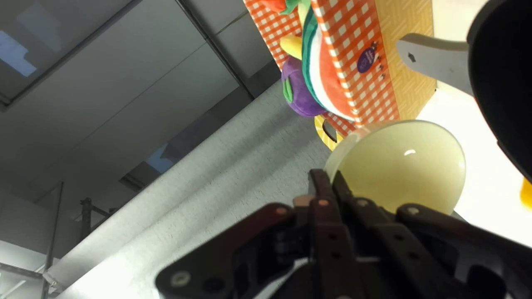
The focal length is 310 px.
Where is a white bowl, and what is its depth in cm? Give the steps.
Location: (407, 166)
Endpoints: (325, 165), (466, 168)
Size in the image = sqrt((466 - 325)**2 + (168 - 165)**2) = 141 px
Actual size ~ 8.0 cm
Depth = focal length * actual size / size in the image = 310 * 8.0 / 141 = 17.6 cm
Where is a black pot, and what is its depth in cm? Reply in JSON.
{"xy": [509, 78], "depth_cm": 13.9}
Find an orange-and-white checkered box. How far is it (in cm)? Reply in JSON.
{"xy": [374, 93], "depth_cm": 25.9}
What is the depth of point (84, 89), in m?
2.29
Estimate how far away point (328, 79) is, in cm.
25.7
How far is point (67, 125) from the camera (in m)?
2.39
